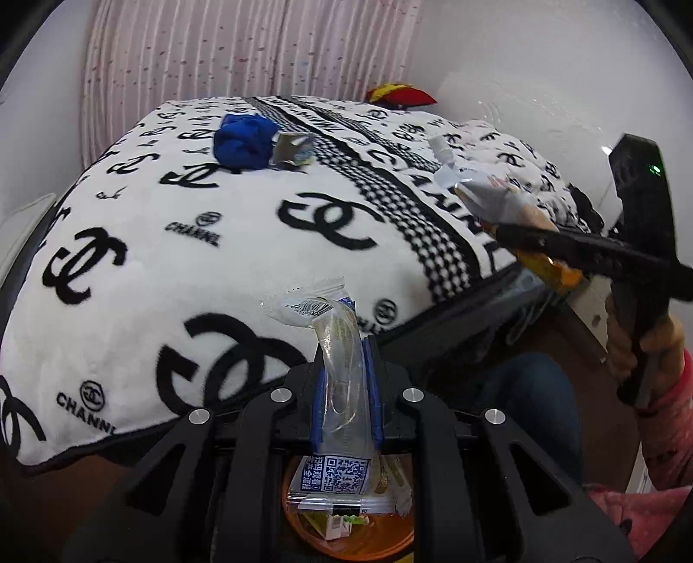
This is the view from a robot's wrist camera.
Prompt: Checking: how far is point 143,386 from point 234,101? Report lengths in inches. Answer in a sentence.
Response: The direct distance between point 143,386 and point 234,101 works out to 57.7 in.

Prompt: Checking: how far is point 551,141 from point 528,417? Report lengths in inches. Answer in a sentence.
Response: The direct distance between point 551,141 and point 528,417 works out to 68.4 in.

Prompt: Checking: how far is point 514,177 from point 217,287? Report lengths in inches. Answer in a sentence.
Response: The direct distance between point 514,177 and point 217,287 works out to 35.5 in.

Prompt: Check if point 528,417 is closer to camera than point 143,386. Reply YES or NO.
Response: NO

